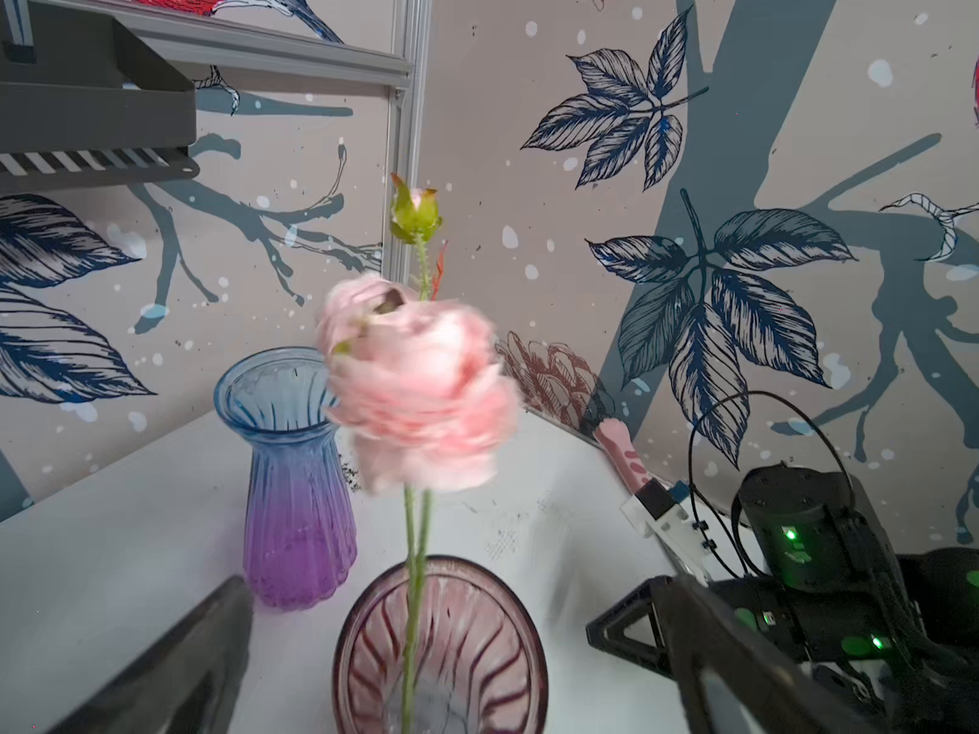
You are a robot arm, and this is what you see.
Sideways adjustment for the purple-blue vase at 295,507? 131 millimeters to the left
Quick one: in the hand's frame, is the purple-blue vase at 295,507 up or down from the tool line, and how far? 171 millimeters down
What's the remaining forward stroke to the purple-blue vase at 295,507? around 195 millimeters
